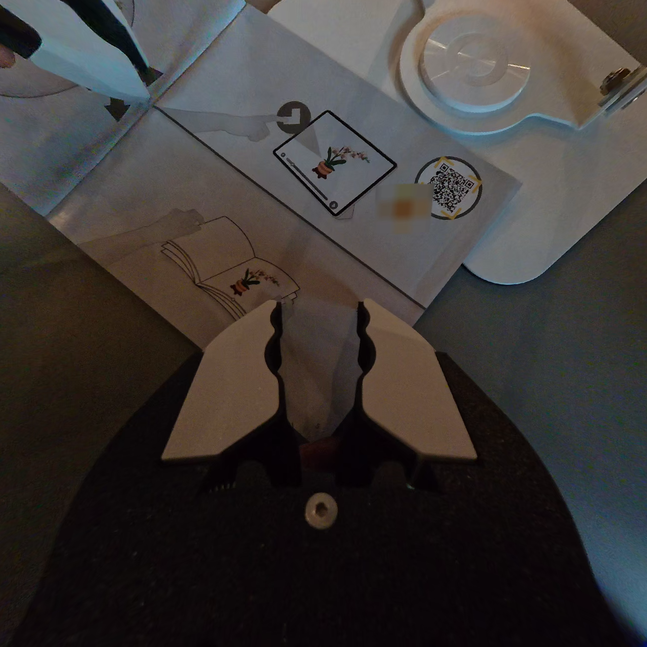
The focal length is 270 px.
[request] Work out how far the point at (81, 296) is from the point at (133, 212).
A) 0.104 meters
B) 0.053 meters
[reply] B
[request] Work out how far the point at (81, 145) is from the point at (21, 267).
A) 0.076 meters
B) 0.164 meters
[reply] A
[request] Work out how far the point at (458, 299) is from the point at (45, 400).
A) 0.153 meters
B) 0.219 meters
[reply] B
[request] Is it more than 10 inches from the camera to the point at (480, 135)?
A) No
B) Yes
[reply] A
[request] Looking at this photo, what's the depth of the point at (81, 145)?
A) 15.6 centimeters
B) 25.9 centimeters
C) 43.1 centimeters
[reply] A
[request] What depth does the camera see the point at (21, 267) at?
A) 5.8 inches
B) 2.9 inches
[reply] A
